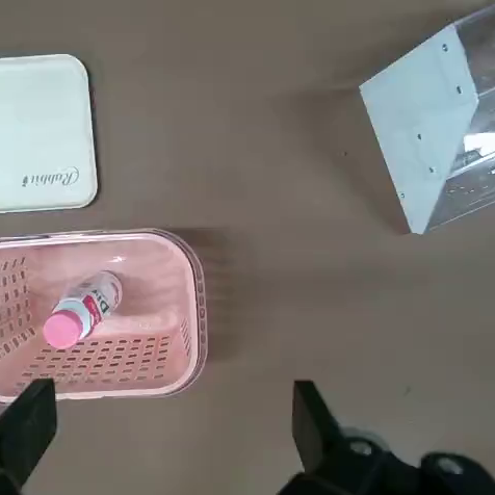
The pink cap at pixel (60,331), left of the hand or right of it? left
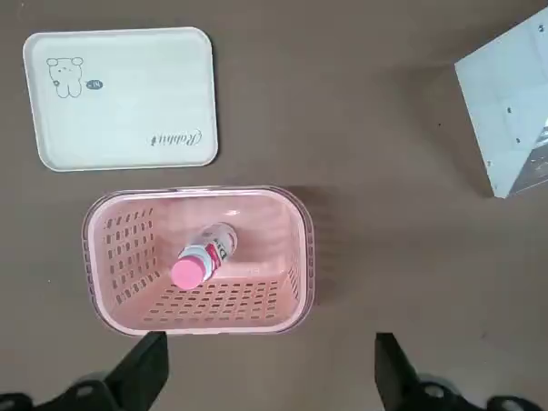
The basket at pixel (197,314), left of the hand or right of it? left
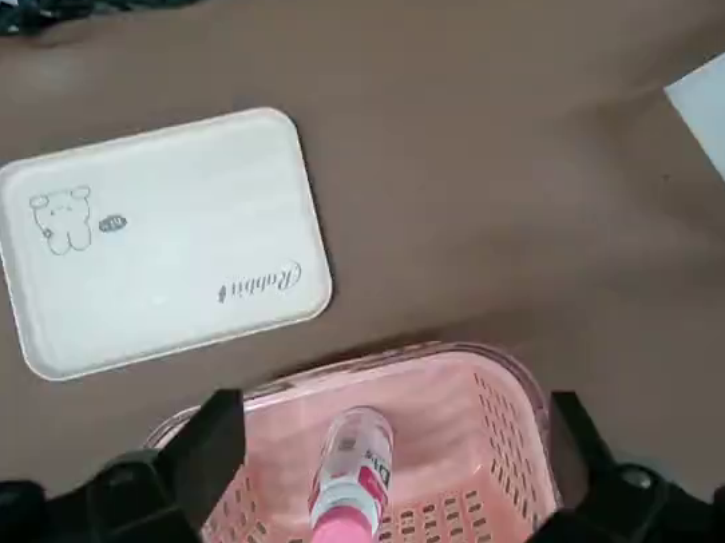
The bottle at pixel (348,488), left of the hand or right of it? left
